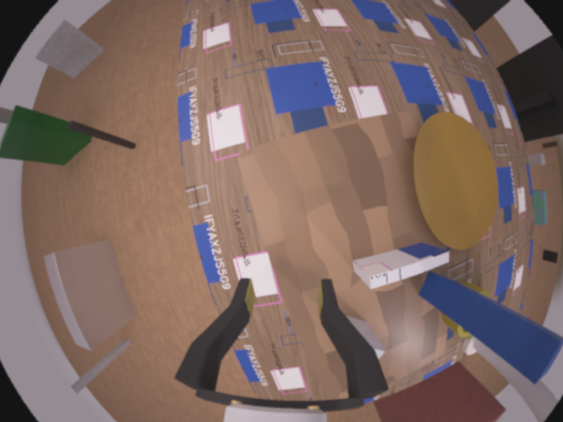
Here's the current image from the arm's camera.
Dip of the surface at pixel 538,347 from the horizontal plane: 90°
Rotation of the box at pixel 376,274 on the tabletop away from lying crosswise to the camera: 11°
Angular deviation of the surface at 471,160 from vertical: 89°
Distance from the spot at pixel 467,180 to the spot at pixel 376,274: 0.261m
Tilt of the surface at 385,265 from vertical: 0°
